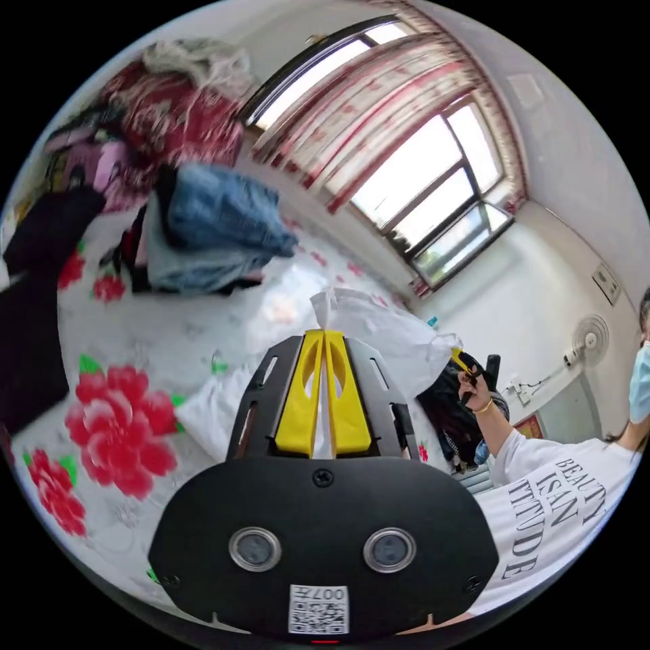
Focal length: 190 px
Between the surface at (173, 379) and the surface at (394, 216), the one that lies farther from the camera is the surface at (394, 216).
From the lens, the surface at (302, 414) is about 0.07 m away.
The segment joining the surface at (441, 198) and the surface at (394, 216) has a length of 0.67 m.
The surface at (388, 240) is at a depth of 1.93 m.
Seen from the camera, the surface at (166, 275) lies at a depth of 0.27 m.
